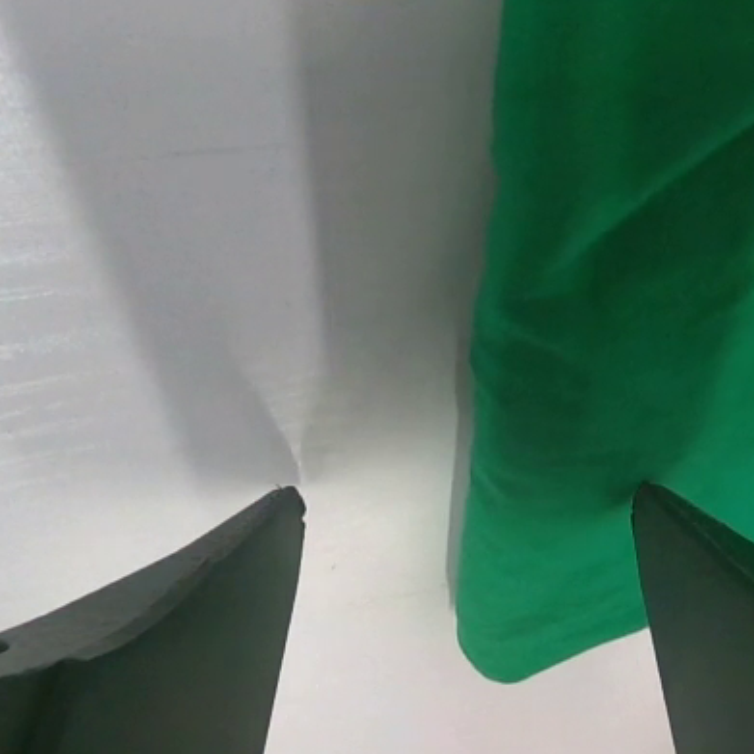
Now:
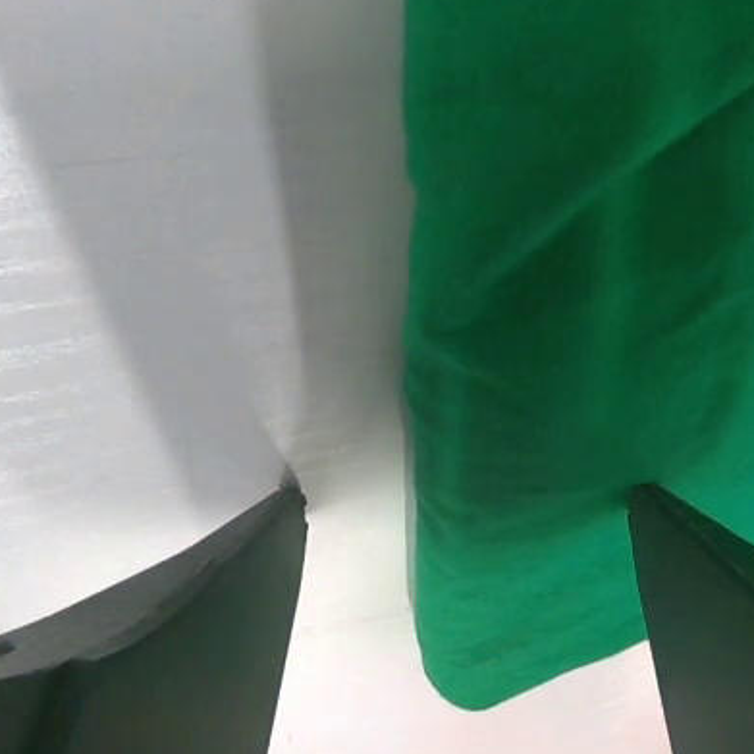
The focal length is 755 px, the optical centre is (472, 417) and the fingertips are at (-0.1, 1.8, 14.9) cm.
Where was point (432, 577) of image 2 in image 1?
[480, 550]
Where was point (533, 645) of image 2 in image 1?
[567, 619]
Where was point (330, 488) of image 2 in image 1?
[340, 474]
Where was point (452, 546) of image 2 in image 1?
[503, 519]
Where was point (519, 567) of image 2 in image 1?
[562, 544]
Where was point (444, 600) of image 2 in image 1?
[489, 573]
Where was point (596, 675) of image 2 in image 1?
[621, 653]
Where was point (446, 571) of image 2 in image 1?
[495, 544]
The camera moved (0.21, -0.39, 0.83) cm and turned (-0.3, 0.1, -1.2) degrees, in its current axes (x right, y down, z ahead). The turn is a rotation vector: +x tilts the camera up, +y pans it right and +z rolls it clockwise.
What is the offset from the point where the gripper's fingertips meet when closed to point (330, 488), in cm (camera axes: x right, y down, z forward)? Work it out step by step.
In image 1: (340, 474)
Lens distortion: small
Corrected for the turn = (340, 474) rotated by (0.3, -0.1, 1.2) degrees = (338, 467)
Disparity in y = 467 − 488 = -21 px
Pixels from centre = 467 − 417 = 50 px
Depth = (focal length × move down − pixels from centre × move ahead) ÷ disparity = (755 × (-0.39) − 50 × 0.83) ÷ (-21) = (-294.45 − 41.5) ÷ (-21) = -335.95 ÷ (-21) = 16.0 cm
Right of the camera = (x − centre x) × depth ÷ focal length = (330 − 472) × 16.0 ÷ 755 = -3.0 cm
Down from the camera = (y − centre y) × depth ÷ focal length = (488 − 417) × 16.0 ÷ 755 = 1.5 cm
From the fingertips = (right, down, depth) − fingertips = (-3.0, 1.5, 16.0) − (-0.1, 1.8, 14.9) = (-2.9, -0.3, 1.1) cm
Between the fingers? maybe
